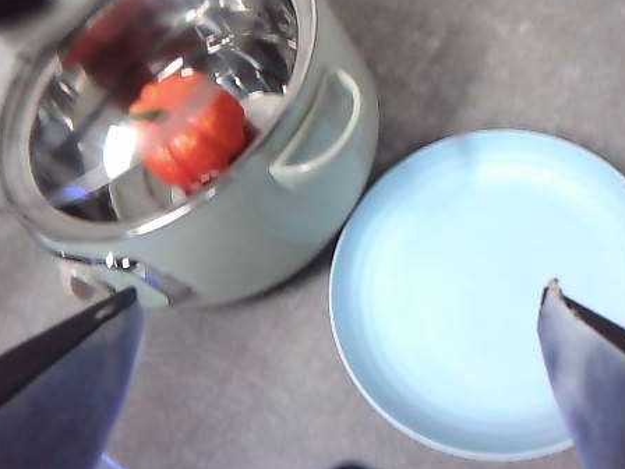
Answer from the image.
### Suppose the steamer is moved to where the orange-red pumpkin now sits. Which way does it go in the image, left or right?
left

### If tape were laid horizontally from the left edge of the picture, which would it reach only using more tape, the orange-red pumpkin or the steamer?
the steamer

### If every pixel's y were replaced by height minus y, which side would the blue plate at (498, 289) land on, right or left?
right

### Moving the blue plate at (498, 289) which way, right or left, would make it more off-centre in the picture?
right

